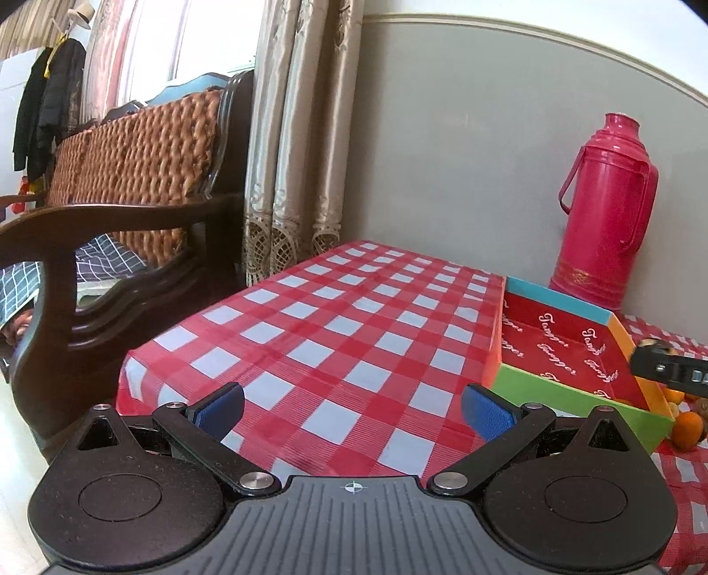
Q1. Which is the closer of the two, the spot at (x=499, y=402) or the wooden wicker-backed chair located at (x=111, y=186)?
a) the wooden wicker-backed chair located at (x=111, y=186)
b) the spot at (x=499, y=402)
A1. b

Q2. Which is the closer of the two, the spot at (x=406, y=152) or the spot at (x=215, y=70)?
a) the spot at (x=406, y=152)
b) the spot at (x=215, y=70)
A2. a

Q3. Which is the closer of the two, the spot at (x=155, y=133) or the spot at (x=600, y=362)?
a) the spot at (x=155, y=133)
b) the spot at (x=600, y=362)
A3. b

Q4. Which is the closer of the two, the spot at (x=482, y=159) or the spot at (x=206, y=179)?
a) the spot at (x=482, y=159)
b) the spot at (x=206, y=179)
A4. a

